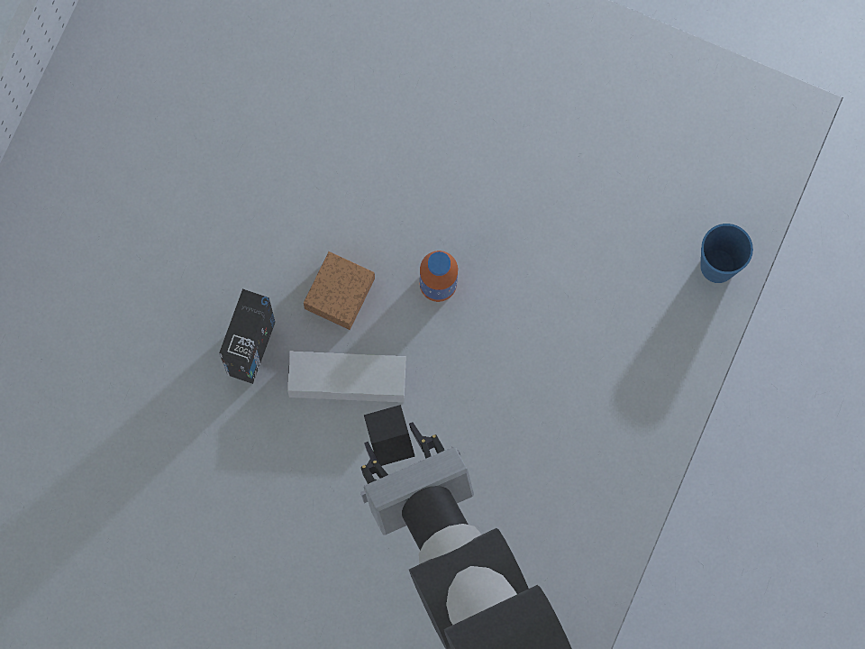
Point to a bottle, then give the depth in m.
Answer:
(438,276), 3.529 m

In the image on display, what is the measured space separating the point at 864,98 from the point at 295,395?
1.456 m

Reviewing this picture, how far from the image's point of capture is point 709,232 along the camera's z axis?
3.553 m

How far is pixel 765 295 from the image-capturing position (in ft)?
14.879

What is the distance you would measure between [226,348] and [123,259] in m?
0.275

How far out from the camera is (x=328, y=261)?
141.94 inches

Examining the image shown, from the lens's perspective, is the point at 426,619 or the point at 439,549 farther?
the point at 426,619

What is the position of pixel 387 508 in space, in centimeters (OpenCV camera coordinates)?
(-5.5, 22.7, 329.4)

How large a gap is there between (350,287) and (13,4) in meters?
1.295

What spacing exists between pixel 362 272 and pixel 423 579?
57.0 centimetres

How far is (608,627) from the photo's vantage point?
355.8 centimetres

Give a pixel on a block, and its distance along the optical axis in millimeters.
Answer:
(346, 377), 3564 millimeters

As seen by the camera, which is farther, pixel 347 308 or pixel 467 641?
pixel 347 308

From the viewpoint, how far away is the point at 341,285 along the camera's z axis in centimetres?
359.9

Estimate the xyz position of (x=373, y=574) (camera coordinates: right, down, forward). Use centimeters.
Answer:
(-7.9, 33.4, 356.8)

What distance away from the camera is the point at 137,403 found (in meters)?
3.610

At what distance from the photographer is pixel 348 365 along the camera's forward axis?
3567 millimetres

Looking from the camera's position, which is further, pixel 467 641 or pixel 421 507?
pixel 421 507

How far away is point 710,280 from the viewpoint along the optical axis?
3.645 meters
